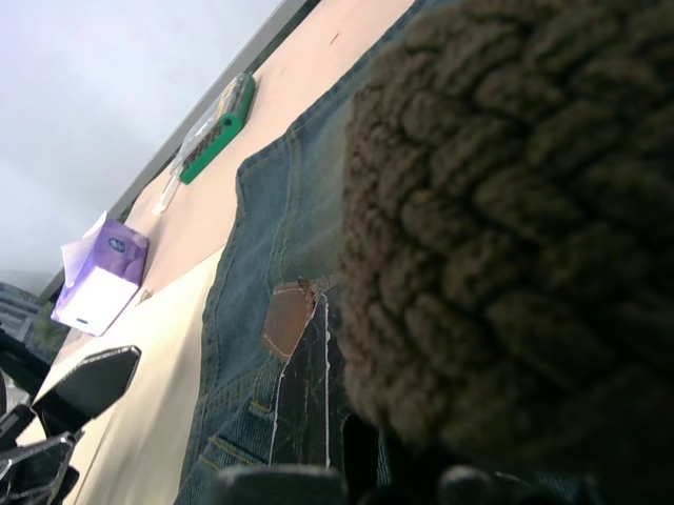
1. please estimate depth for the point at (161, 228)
~56.9 centimeters
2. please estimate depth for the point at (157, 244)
~54.0 centimeters
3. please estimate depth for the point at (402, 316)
~6.9 centimeters
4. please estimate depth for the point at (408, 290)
~6.8 centimeters
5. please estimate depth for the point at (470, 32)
~6.8 centimeters
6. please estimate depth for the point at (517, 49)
~6.2 centimeters
